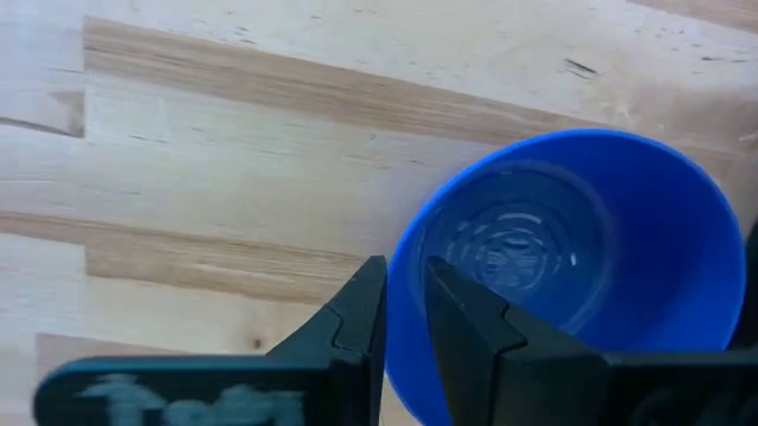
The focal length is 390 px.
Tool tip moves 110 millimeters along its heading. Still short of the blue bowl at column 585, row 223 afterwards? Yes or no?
No
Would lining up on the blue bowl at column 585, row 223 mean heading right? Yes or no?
Yes
